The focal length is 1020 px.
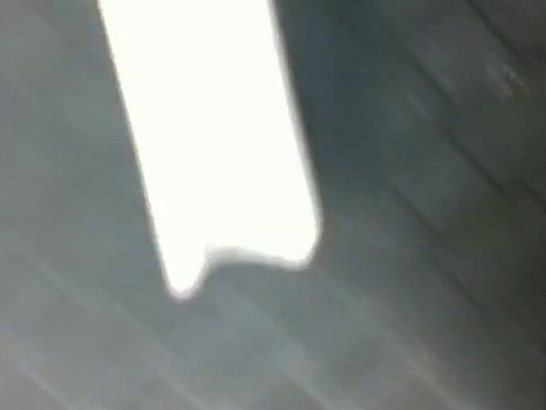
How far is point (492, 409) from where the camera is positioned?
4.76 inches

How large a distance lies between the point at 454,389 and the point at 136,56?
53 millimetres

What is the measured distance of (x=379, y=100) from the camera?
0.348 feet

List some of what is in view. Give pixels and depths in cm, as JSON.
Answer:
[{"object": "spoon handle", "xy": [195, 56], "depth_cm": 10.4}]

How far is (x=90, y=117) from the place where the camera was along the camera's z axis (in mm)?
105

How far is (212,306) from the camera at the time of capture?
0.374 ft

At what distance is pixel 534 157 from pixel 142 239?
43mm

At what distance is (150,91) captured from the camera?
105mm

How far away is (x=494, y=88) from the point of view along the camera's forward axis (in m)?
0.106

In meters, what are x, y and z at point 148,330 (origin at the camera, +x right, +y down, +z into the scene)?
(-0.014, 0.014, 0.114)

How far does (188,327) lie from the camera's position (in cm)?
11.5

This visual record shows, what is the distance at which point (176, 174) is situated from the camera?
10.8 centimetres

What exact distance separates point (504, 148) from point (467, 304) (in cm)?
1.9

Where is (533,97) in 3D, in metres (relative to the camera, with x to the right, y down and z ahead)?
(0.027, -0.011, 0.107)
